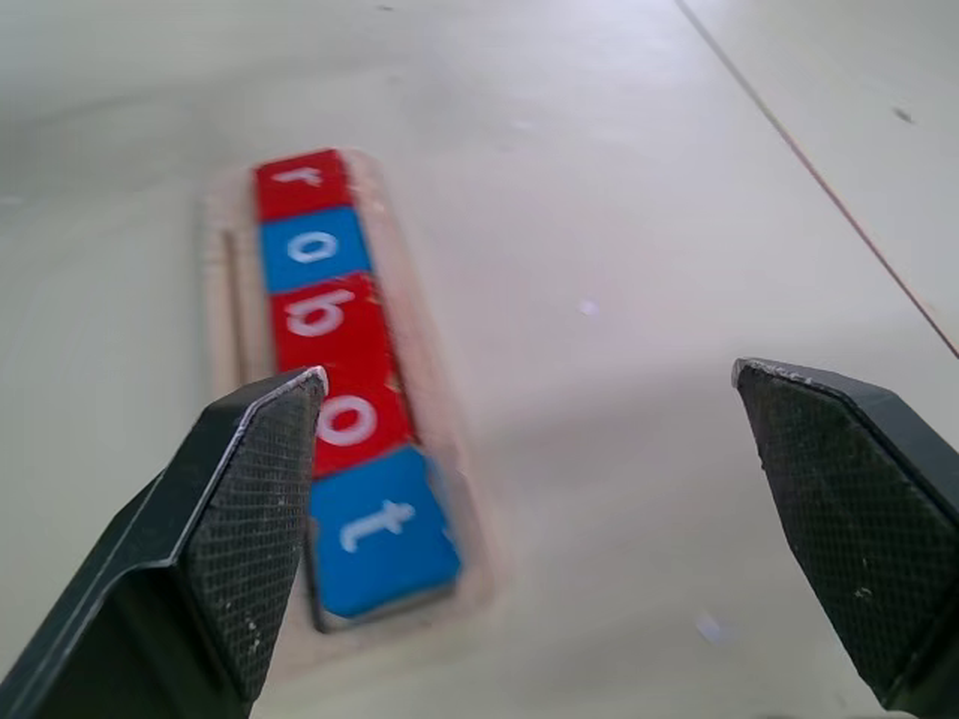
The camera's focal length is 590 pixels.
Q1. Tell me if the blue block located at (384, 545) is wider than 0.05 m. Answer yes or no.
A1. no

Q2. Give the depth of the blue block located at (384, 545) relative to the camera. Answer in metres.
A2. 0.129

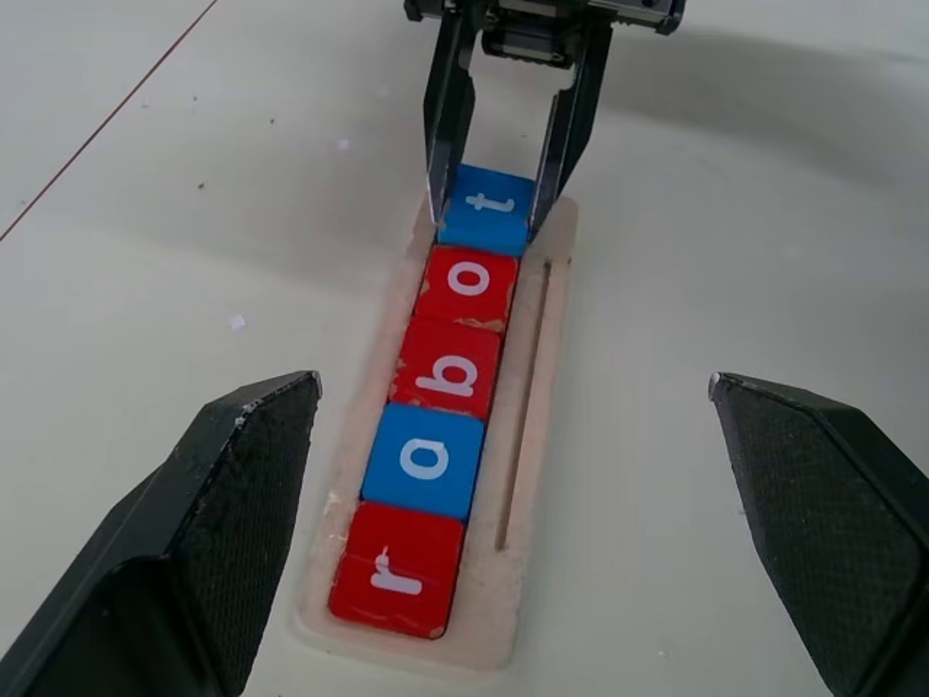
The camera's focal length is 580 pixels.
Q3. Tell me if the red tile located at (398, 567) is wider than 0.06 m. Answer yes or no.
A3. no

Q4. Give the depth of the blue block located at (424, 461) relative to the camera. Answer in metres.
A4. 0.165

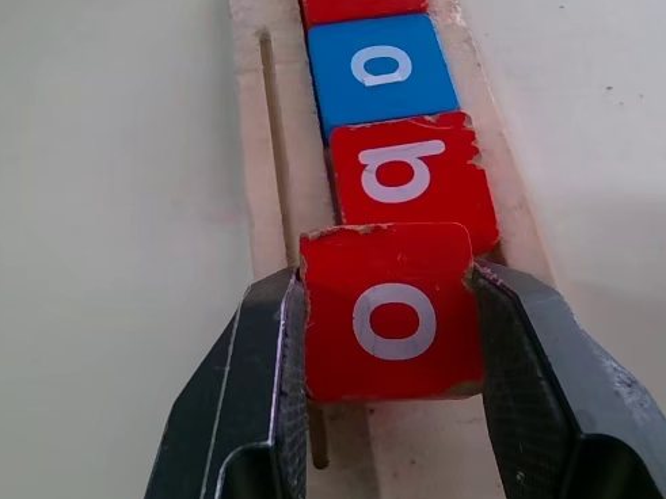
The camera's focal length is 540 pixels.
Q5. Give the depth of the blue block relative to the camera. Answer in metres.
A5. 0.121

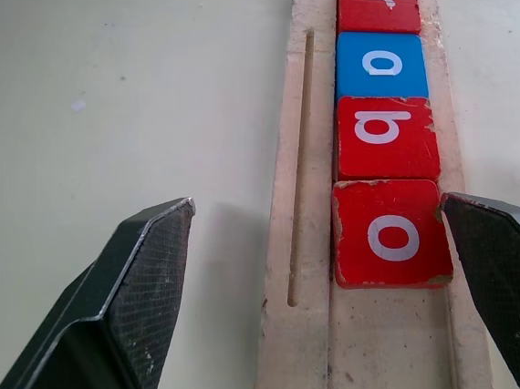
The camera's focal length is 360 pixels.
Q6. Give the depth of the blue block relative to the camera. Answer in metres.
A6. 0.127

